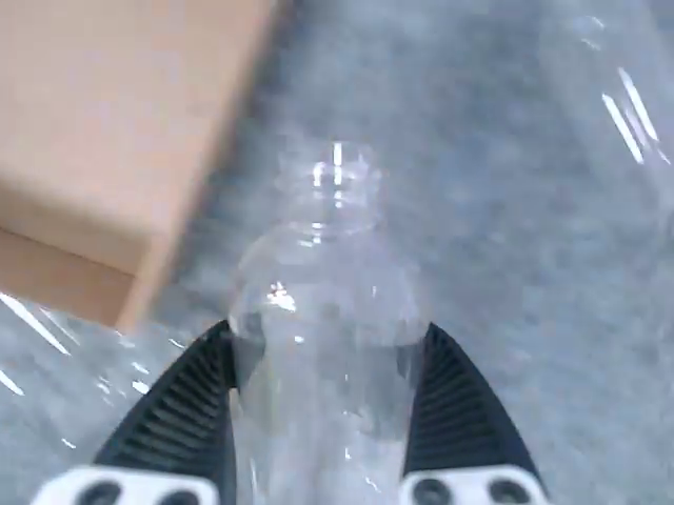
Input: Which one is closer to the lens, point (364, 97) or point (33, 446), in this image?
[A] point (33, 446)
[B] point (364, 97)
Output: B
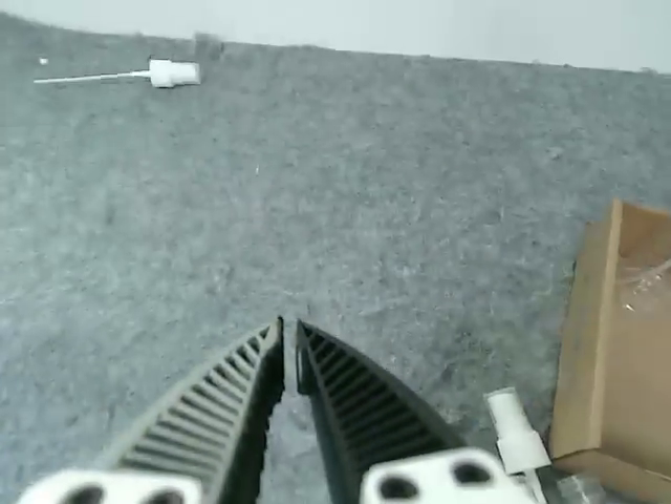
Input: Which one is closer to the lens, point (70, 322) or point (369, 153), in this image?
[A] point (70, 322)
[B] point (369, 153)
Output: A
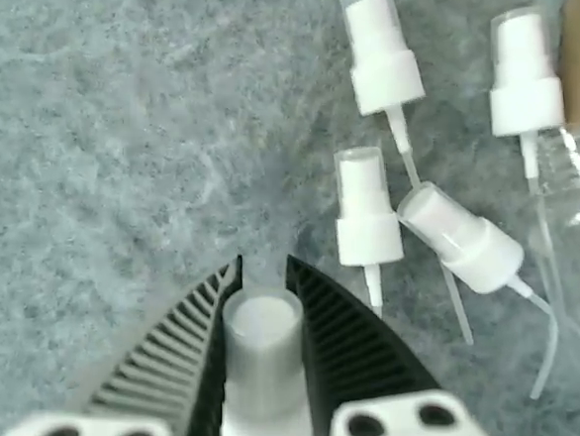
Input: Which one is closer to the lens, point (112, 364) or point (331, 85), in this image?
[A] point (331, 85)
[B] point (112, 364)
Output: B
